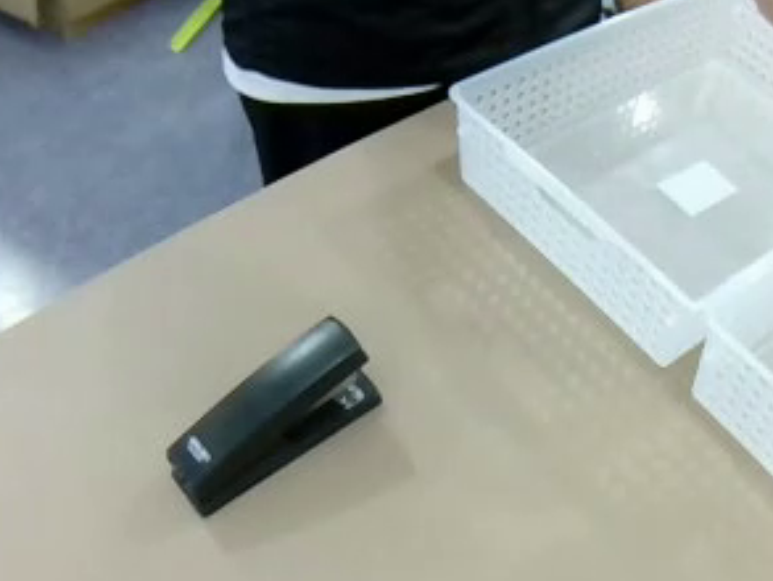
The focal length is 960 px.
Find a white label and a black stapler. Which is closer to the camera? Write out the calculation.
White label: pixel (697, 188), depth ~ 63.6 cm
Black stapler: pixel (309, 392), depth ~ 47.8 cm
Compare the depths: 47.8 < 63.6
Closer: black stapler
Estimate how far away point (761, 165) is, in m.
0.653
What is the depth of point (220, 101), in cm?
198.2
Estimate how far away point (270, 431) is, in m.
0.478
